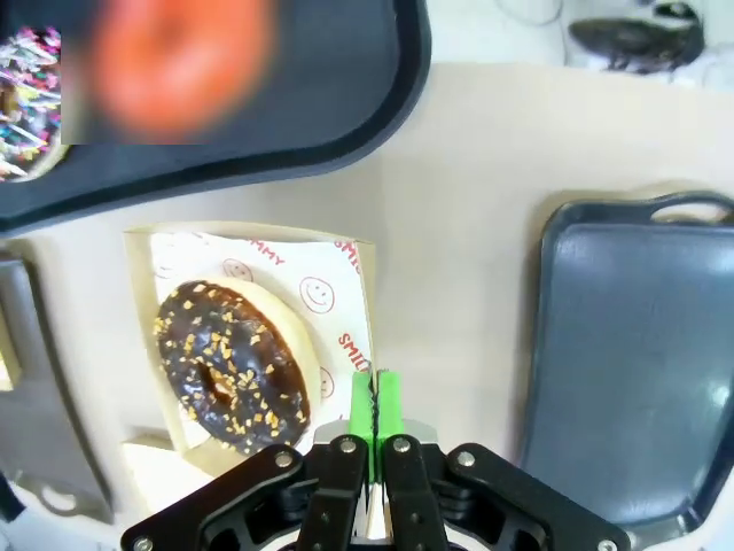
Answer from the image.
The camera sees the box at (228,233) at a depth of 16.7 cm.
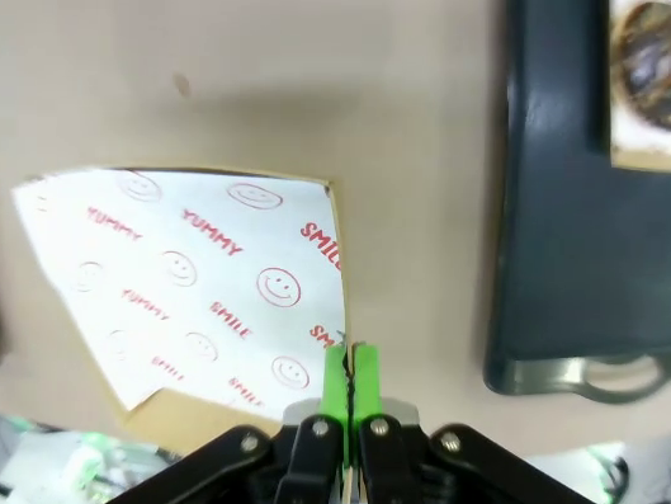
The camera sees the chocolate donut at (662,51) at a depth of 22.9 cm.
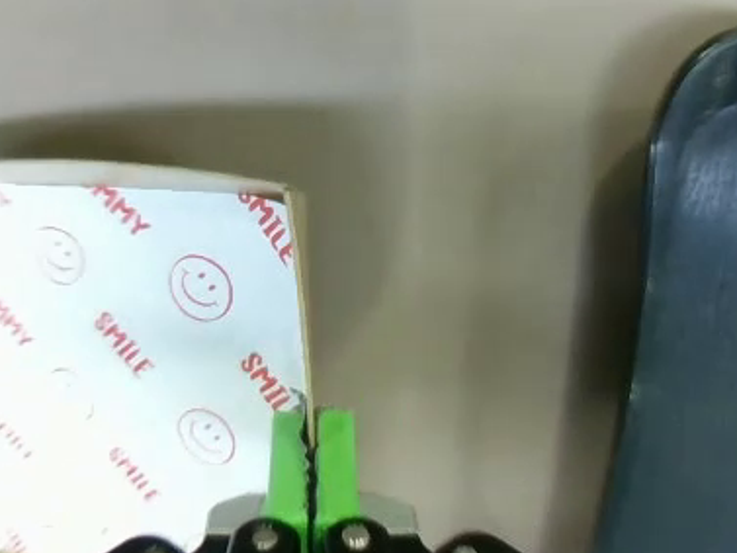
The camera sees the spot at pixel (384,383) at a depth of 20.4 cm.
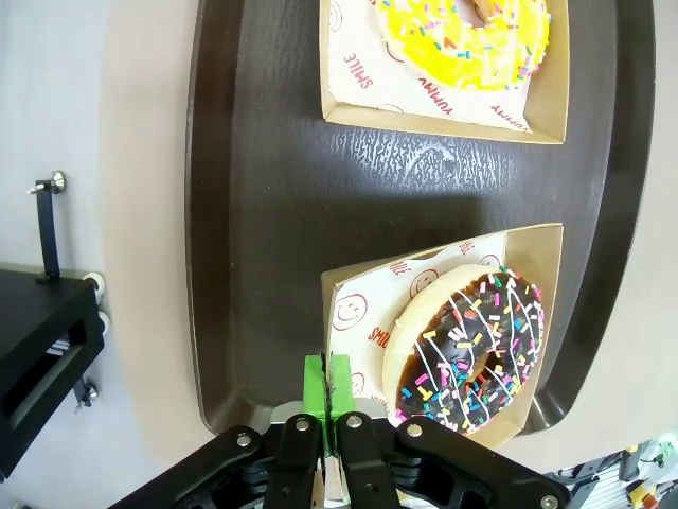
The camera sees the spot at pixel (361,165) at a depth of 21.0 cm.
